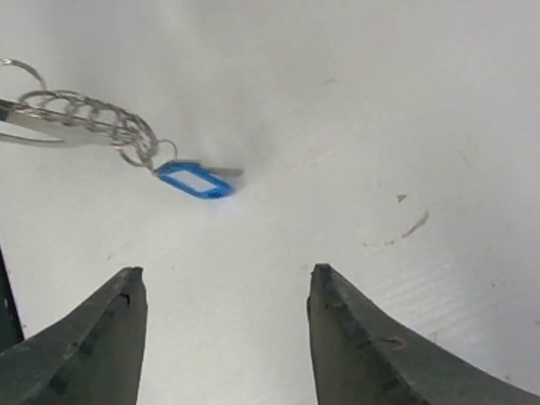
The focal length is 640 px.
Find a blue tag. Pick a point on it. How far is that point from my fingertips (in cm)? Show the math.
Where the fingertips would meet: at (226, 284), depth ≈ 14.9 cm
Blue tag: at (185, 173), depth ≈ 36.9 cm
Ahead = object depth − fingertip depth = 36.9 − 14.9 = 22.0 cm
Right of the fingertips ≈ -2.5 cm
Down from the fingertips ≈ -3.8 cm
Total distance = √(ahead² + right² + down²) = √(22.0² + (-2.5)² + (-3.8)²) = 22.5 cm
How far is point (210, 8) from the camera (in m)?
0.394
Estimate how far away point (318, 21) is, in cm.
36.5
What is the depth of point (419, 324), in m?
0.307
